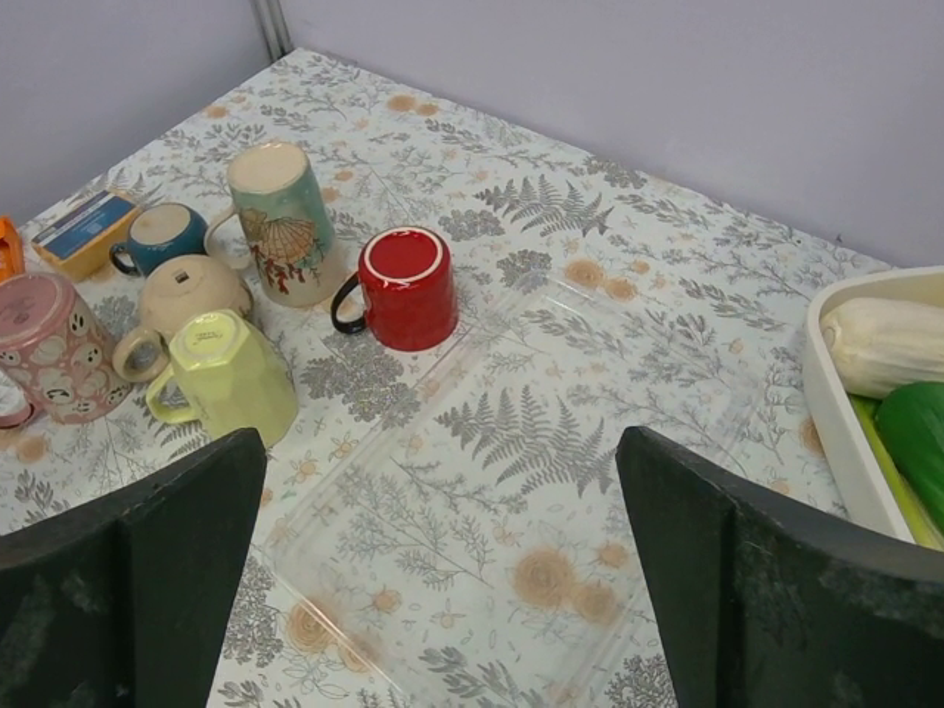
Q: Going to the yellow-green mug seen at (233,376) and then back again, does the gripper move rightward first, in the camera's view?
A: No.
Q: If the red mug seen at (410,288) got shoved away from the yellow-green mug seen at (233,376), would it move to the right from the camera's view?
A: Yes.
